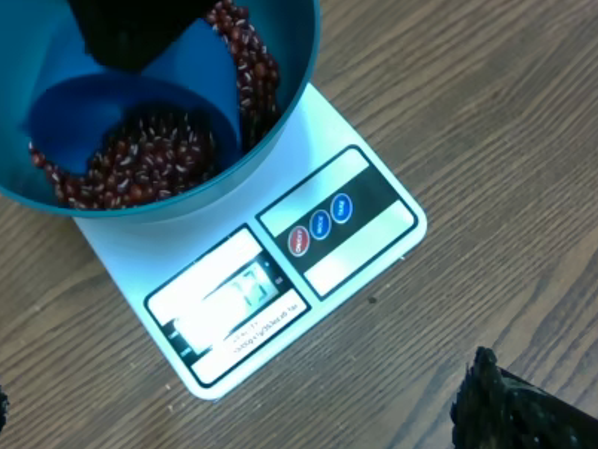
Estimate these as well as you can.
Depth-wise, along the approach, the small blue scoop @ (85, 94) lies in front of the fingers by 0.124 m.
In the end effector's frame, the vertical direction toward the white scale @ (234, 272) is down.
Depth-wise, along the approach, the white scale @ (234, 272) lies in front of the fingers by 0.143 m.
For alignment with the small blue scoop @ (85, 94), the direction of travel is left.
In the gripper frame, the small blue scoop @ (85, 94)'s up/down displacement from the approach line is 0.031 m up.
